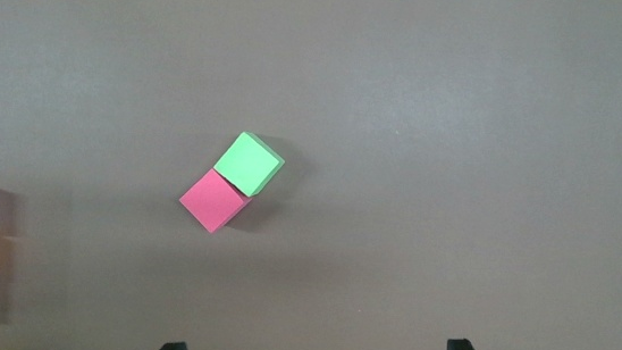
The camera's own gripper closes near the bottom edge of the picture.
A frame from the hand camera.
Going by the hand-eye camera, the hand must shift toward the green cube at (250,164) up.
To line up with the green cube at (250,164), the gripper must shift left.
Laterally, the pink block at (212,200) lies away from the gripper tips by 15.4 cm left.
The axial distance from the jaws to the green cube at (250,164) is 38.9 cm.
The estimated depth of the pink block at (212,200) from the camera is 55.0 cm.
